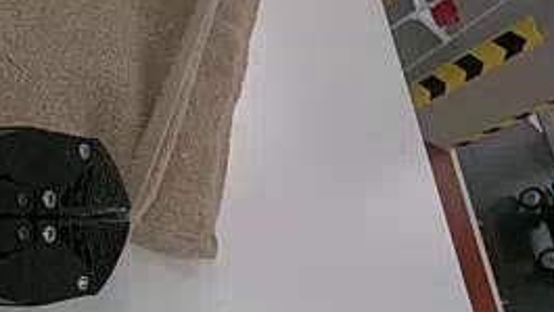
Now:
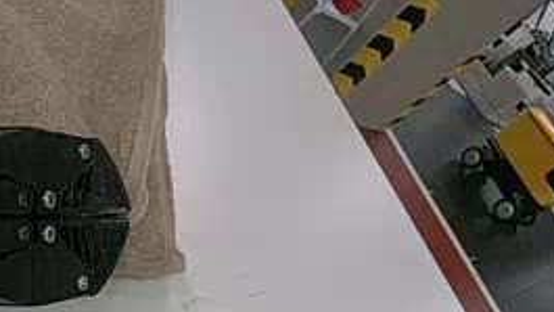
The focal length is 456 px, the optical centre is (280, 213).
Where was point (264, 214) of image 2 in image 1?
[326, 254]
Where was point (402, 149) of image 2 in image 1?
[461, 173]
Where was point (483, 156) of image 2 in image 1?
[544, 199]
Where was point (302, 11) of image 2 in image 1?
[397, 13]
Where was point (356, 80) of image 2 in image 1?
[434, 94]
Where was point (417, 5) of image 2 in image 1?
[517, 32]
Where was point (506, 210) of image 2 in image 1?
[553, 260]
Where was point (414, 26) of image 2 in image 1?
[510, 53]
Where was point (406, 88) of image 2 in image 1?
[483, 114]
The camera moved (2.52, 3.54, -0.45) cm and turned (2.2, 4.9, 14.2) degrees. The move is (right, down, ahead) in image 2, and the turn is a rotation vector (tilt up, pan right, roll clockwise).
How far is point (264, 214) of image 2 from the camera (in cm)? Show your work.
Match in image 1: (326, 254)
Lens distortion: small
Corrected for the turn = (326, 254) rotated by (-2.2, -4.9, -14.2) degrees = (298, 264)
Disparity in y = 264 − 214 = 50 px
Pixels from centre = 264 − 213 = 51 px
Depth = (focal length × move down − pixels from centre × move ahead) / disparity = (456 × 3.54 − 51 × (-0.45)) / 50 = (1614.24 − (-22.95)) / 50 = 1637.19 / 50 = 32.7 cm
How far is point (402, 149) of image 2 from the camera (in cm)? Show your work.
Match in image 1: (461, 173)
Lens distortion: small
Corrected for the turn = (461, 173) rotated by (-2.2, -4.9, -14.2) degrees = (404, 154)
Disparity in y = 154 − 149 = 5 px, too small to triangulate
Depth ≈ 317.8 cm
